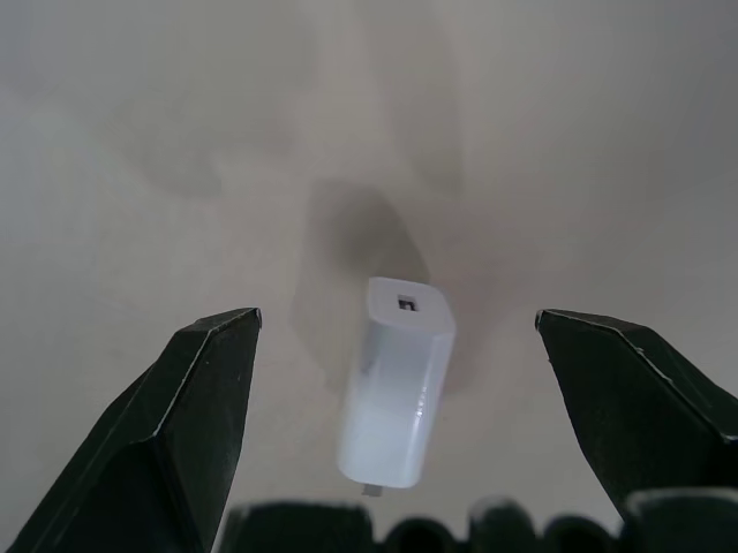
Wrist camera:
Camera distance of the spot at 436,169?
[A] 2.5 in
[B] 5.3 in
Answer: B
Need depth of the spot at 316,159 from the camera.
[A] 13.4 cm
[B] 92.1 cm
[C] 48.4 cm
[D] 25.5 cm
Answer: A
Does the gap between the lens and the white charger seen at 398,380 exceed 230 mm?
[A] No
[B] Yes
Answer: A
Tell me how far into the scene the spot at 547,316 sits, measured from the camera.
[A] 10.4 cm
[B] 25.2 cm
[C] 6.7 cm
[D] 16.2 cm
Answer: A
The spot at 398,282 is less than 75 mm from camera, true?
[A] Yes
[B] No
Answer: B
